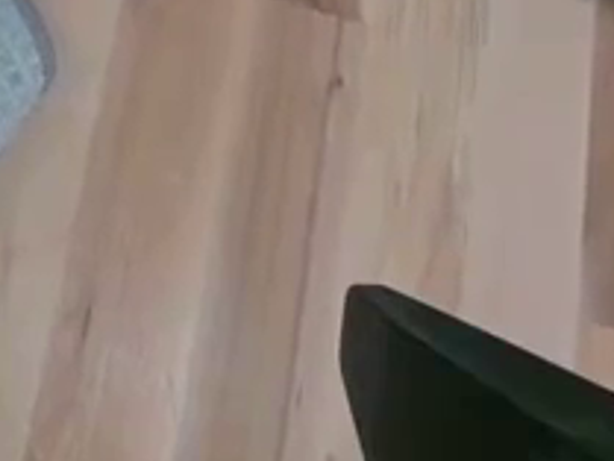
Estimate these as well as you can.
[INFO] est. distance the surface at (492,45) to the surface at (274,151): 9.5 centimeters
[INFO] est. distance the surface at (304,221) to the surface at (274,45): 6.1 centimeters
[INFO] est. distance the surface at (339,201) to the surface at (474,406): 24.2 centimeters
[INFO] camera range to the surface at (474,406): 8.5 centimeters
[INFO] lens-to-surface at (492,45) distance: 36.2 centimeters
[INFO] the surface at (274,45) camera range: 32.6 centimeters
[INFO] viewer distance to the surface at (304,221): 31.9 centimeters
